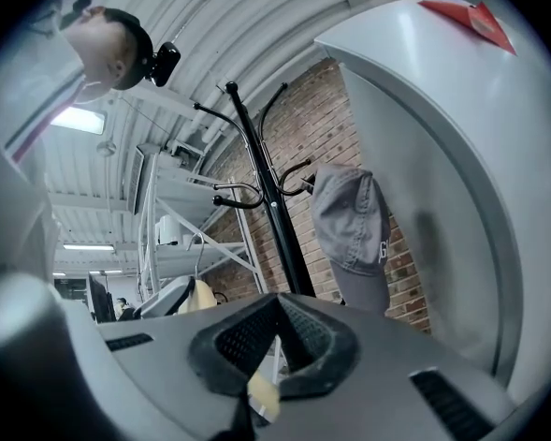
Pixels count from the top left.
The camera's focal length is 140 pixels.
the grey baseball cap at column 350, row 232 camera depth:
19.2 cm
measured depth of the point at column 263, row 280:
88.2 cm
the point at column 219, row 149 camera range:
153.6 cm
